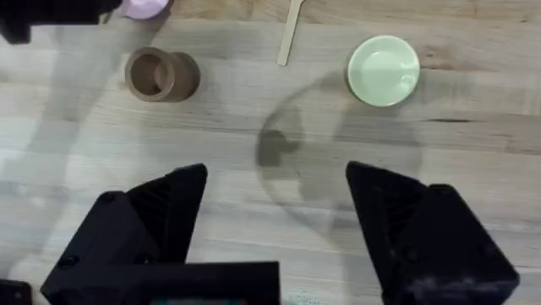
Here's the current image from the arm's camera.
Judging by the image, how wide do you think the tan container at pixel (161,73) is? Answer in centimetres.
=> 5.3 cm
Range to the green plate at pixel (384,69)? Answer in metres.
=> 0.357 m
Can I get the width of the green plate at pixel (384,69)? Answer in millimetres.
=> 79 mm
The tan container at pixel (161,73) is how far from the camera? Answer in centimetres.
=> 37.7 cm
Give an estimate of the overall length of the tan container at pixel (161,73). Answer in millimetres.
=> 85 mm
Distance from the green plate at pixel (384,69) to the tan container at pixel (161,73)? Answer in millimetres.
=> 266 mm
